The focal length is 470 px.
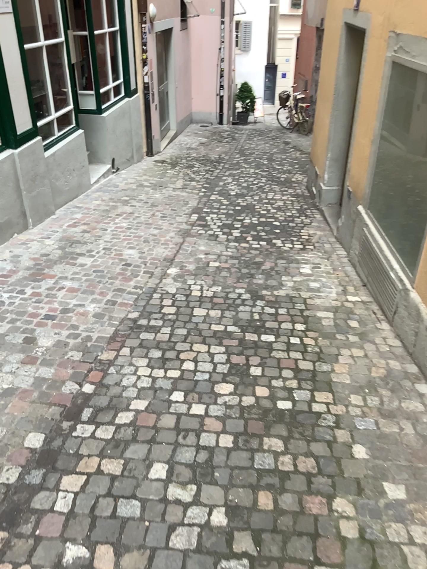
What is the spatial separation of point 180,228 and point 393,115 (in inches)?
91.1

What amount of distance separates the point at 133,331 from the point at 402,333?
1768 millimetres

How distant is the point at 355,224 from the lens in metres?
4.23

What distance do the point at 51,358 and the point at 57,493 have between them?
101 cm

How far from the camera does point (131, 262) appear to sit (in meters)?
4.11

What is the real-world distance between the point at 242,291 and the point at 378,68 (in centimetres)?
207

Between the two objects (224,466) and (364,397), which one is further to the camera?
(364,397)

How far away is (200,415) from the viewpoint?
7.79ft

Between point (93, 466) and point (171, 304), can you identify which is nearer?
point (93, 466)

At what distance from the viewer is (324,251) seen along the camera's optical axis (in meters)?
4.53

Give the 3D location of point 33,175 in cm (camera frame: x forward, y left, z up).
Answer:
(464, 176, 101)

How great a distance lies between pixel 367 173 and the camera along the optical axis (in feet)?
13.4

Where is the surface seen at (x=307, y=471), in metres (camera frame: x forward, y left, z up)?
(2.06, -0.41, -0.84)

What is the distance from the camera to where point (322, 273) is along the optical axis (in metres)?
4.07

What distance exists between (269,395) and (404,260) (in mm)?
1387

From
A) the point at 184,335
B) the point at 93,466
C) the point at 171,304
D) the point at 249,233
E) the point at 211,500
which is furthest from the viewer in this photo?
the point at 249,233

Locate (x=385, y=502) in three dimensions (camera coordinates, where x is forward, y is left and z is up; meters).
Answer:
(1.92, -0.70, -0.91)

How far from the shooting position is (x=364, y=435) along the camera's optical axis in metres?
2.27

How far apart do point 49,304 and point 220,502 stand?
203cm

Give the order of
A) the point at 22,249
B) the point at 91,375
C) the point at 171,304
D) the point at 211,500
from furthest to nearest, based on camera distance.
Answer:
the point at 22,249 → the point at 171,304 → the point at 91,375 → the point at 211,500

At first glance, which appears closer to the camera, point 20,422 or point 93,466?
point 93,466

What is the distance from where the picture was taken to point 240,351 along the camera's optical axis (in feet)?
9.64

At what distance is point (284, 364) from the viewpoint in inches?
111
